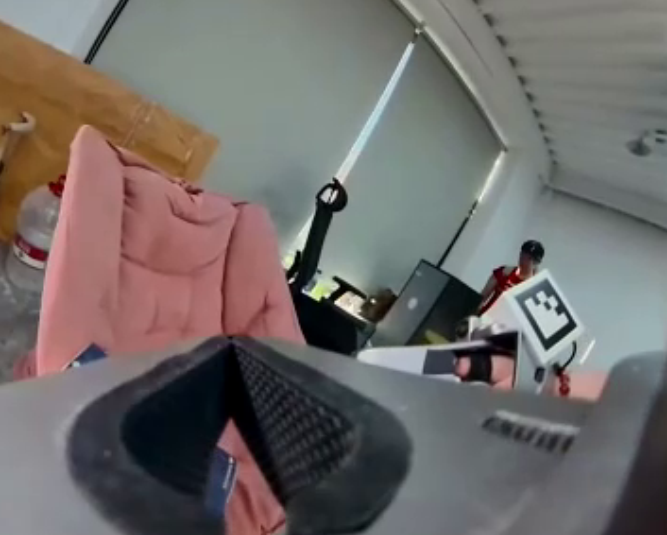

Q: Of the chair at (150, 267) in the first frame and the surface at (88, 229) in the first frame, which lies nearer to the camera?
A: The surface at (88, 229) in the first frame
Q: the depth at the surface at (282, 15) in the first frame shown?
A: 1.228 meters
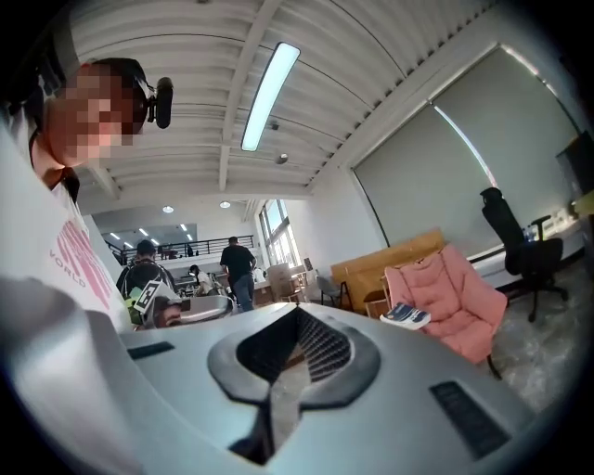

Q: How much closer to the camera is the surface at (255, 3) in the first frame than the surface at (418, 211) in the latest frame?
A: 0.430 meters
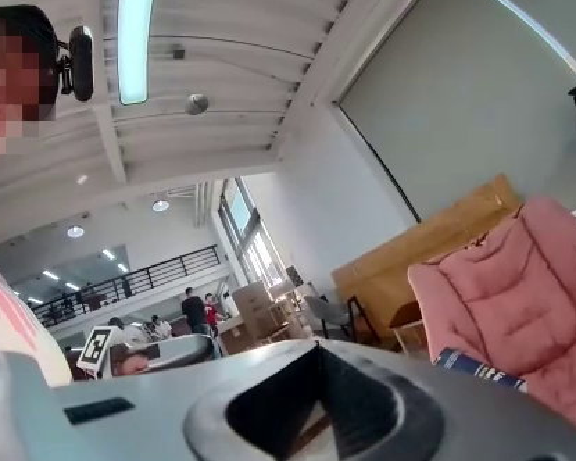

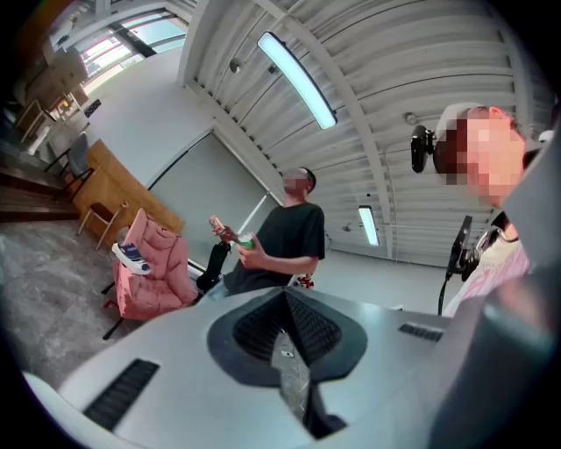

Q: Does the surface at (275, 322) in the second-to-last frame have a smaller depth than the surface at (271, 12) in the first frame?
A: No
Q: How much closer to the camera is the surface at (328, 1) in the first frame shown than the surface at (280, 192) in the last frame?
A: 1.511 meters
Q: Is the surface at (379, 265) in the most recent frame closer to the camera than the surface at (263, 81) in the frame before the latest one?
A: No
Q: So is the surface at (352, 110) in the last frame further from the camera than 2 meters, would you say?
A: No
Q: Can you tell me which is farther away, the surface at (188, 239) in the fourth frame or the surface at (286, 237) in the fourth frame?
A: The surface at (188, 239) in the fourth frame
